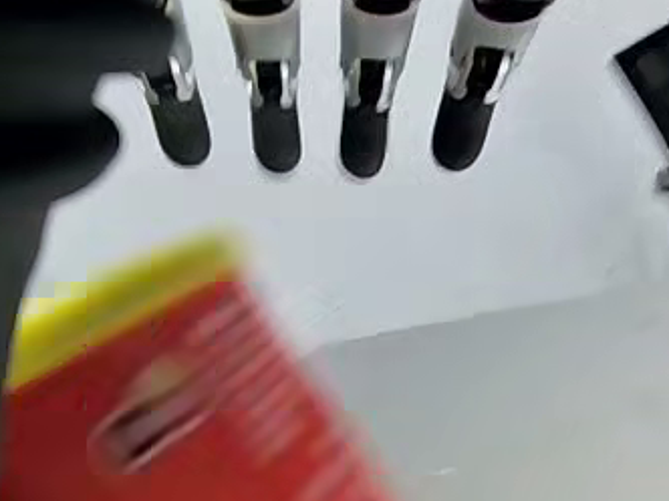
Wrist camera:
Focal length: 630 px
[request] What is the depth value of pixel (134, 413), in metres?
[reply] approximately 0.100 m
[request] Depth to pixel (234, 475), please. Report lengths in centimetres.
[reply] approximately 10.3 cm
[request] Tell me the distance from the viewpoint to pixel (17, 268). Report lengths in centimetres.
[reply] approximately 6.0 cm
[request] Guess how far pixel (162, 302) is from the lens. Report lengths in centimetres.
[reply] approximately 10.2 cm
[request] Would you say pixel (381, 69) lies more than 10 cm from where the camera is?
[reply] yes
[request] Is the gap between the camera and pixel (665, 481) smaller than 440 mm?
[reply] yes
